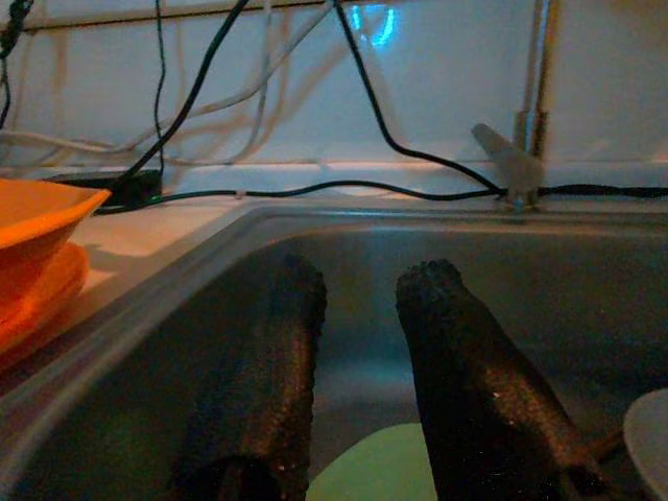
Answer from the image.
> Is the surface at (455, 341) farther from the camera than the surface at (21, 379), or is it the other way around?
The surface at (21, 379)
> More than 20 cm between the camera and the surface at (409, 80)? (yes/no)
Yes
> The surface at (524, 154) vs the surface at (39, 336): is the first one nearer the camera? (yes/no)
No
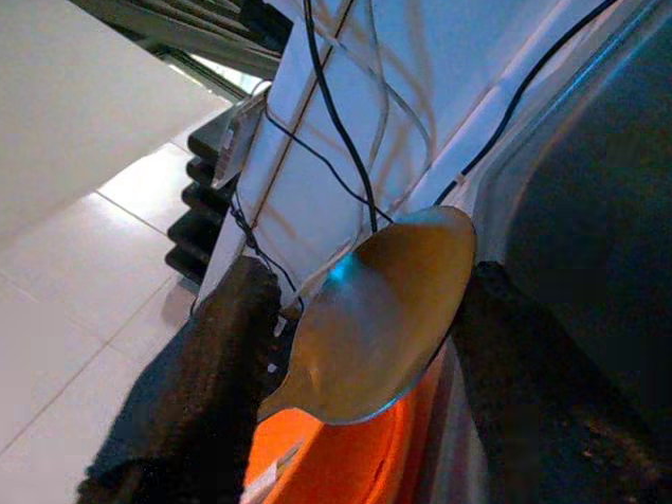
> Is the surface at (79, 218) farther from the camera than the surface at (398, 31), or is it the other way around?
The surface at (79, 218)
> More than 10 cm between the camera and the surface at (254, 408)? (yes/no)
No
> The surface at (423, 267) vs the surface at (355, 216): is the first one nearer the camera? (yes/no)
Yes
